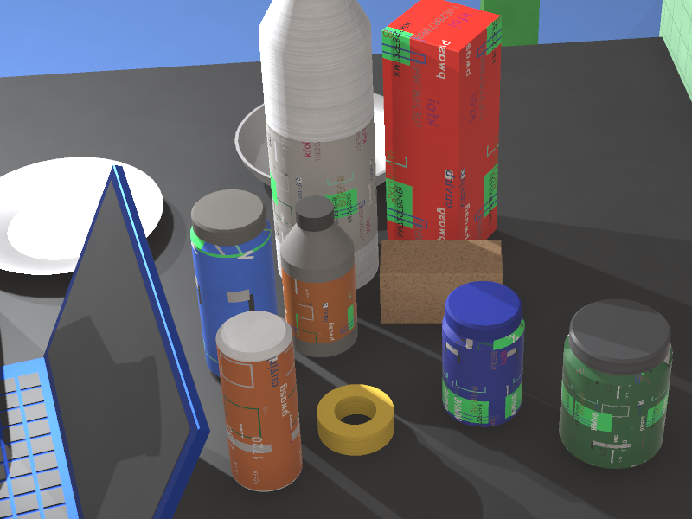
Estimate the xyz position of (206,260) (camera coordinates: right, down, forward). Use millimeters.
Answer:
(-104, 1, 1140)

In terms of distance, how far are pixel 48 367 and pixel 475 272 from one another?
35.0 centimetres

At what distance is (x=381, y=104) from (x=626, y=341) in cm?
48.1

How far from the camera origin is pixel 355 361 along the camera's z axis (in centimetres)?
122.9

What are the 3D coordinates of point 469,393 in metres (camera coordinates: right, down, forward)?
(0.092, 0.099, 1.136)

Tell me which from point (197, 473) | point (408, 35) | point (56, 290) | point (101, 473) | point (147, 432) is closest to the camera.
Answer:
point (147, 432)

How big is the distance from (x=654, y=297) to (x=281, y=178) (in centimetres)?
32.8

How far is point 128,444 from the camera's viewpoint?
1.017 m

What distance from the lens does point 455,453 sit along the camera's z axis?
114.1cm

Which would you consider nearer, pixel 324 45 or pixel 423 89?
pixel 324 45

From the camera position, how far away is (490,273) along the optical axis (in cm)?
122.8

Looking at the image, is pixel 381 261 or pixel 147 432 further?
pixel 381 261

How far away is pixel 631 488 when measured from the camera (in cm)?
110.6

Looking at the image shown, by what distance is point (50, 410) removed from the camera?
1178 mm

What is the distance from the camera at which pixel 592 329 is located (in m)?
1.083

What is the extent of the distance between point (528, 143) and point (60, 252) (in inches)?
18.02

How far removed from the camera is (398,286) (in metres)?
1.240
